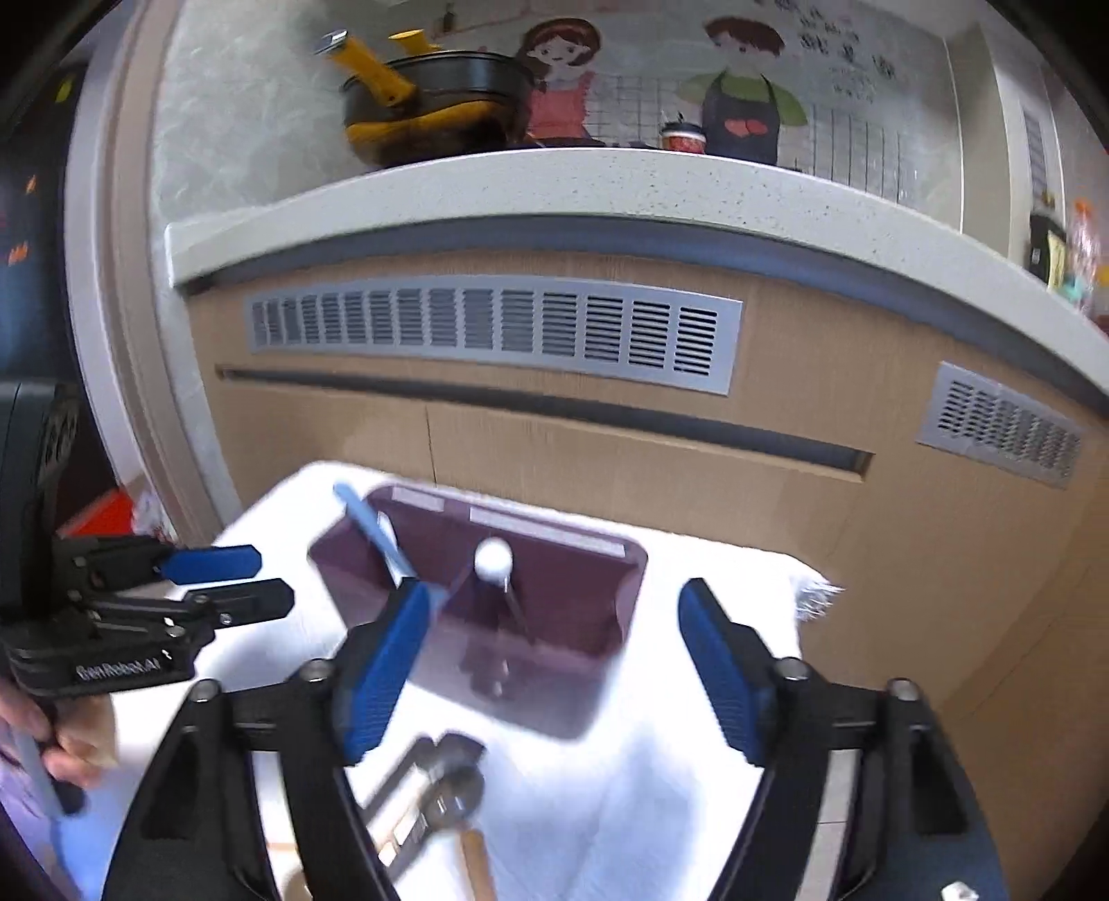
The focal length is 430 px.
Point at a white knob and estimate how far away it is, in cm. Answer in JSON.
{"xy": [494, 555], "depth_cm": 23.0}
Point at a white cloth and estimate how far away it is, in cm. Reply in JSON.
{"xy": [637, 808], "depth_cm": 18.9}
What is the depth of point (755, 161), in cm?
59.9
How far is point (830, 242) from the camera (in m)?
0.220
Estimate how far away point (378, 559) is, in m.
0.274
